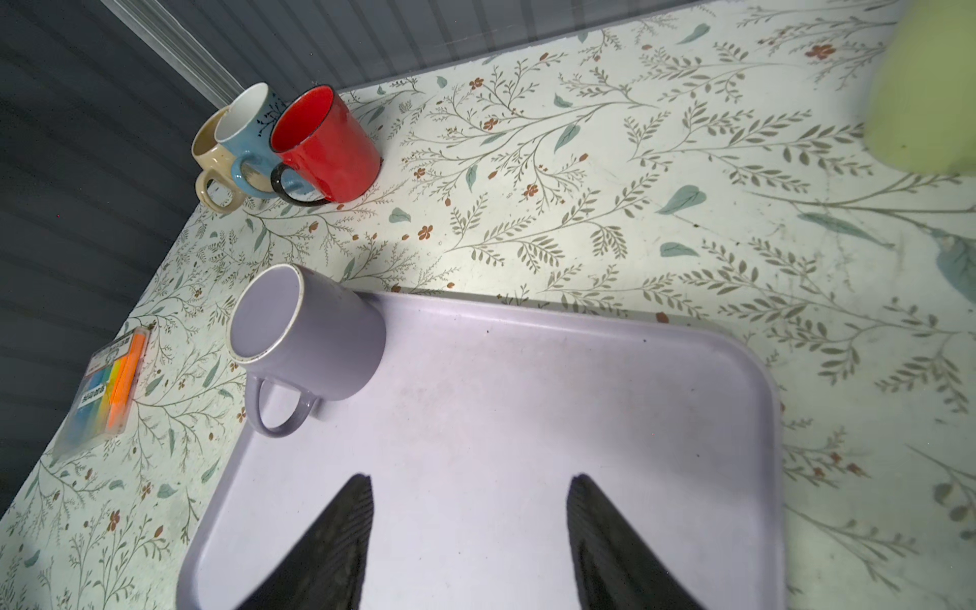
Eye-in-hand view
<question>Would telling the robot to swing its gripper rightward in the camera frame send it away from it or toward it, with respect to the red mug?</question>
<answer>Away from it</answer>
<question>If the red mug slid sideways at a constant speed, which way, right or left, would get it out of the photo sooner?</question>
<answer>Left</answer>
